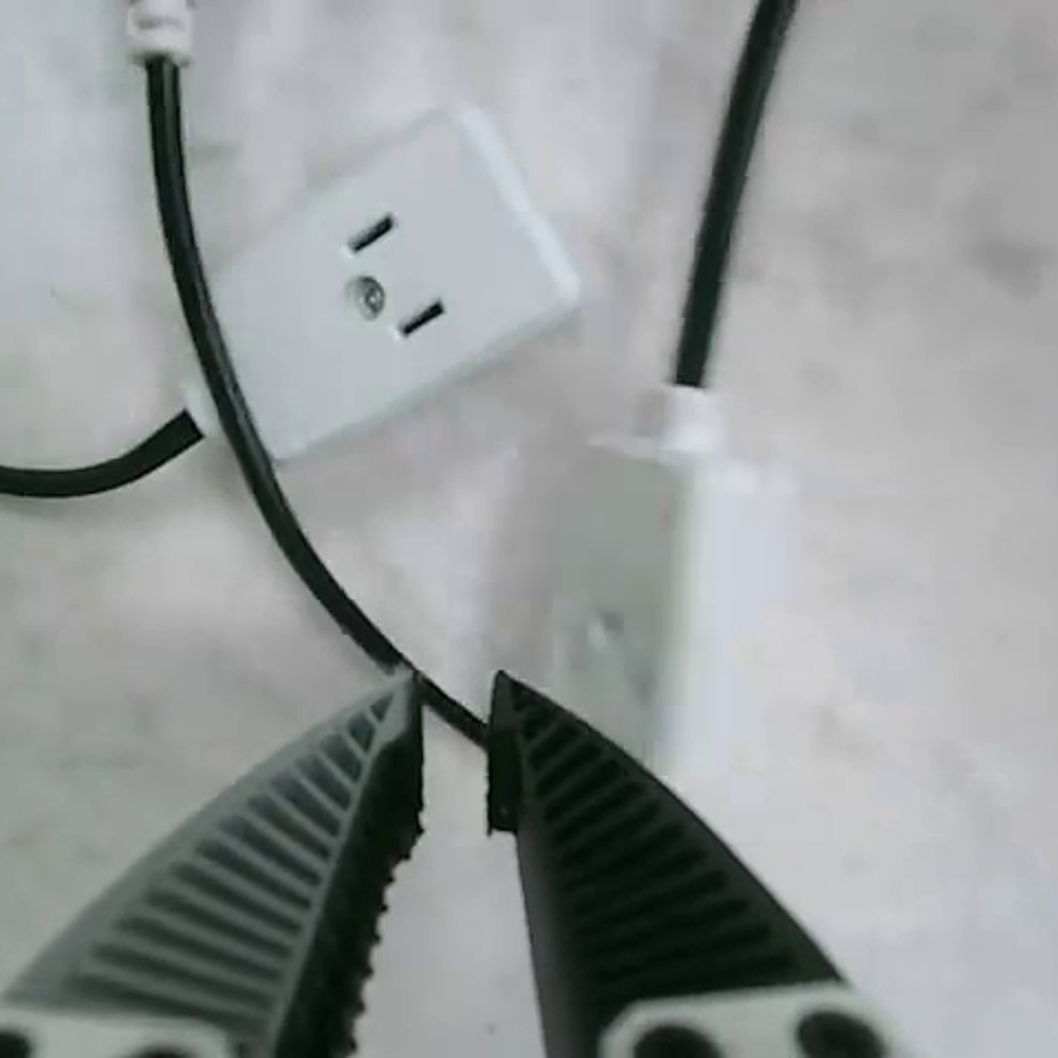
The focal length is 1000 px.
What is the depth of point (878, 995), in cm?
14.6
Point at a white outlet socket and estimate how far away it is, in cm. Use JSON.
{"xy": [391, 294], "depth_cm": 11.4}
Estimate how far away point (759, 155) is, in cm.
11.7
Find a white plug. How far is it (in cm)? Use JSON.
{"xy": [679, 583], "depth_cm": 13.2}
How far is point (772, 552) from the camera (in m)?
0.130
